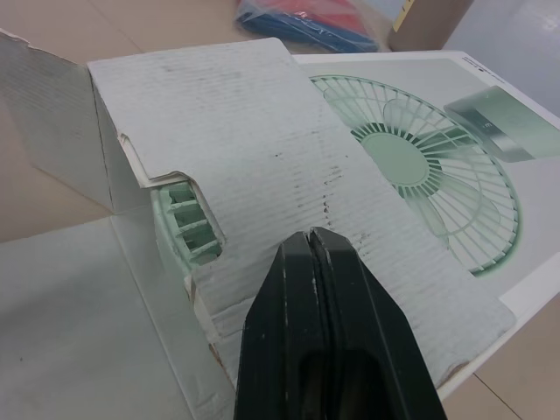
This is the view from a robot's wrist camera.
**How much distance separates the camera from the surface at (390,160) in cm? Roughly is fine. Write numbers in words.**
Fifteen centimetres

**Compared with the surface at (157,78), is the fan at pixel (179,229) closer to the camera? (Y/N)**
Y

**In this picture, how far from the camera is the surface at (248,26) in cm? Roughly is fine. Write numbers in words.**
Thirty-four centimetres

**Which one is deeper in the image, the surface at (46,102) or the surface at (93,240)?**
The surface at (93,240)

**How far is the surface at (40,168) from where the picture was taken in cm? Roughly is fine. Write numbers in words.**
Eighteen centimetres

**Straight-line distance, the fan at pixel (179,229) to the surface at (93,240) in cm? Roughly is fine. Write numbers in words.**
Nine centimetres

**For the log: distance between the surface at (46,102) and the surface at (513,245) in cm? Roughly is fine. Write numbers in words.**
Nineteen centimetres

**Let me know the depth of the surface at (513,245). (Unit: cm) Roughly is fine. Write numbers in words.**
Thirteen centimetres

